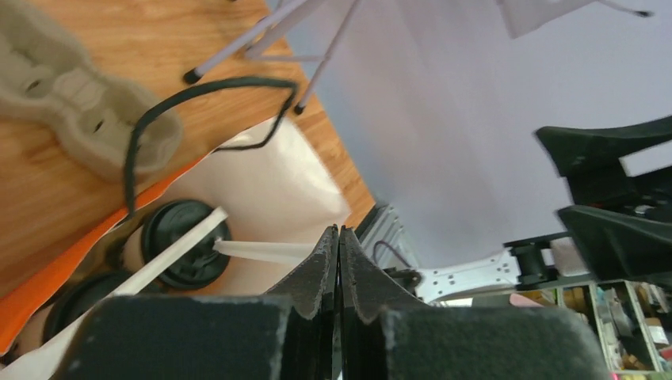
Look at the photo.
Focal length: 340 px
1. Ranking the lids @ [169, 225] and the spot at [490, 292] by distance from the camera, which comes out farther?
A) the spot at [490, 292]
B) the lids @ [169, 225]
A
2. In this picture, how far from the camera is the spot at [353, 39]?
A) 45.7 centimeters
B) 75.7 centimeters
B
3. For the spot at [28, 109] and the spot at [514, 30], which is farther from the camera?
A) the spot at [514, 30]
B) the spot at [28, 109]
A
4. distance camera the spot at [481, 223]
A) 82.4 centimeters
B) 54.0 centimeters
C) 35.4 centimeters
D) 23.3 centimeters
A
5. Please report the distance between the lens and the spot at [147, 236].
A) 30.3 centimeters
B) 17.4 centimeters
C) 52.8 centimeters
D) 91.9 centimeters
A
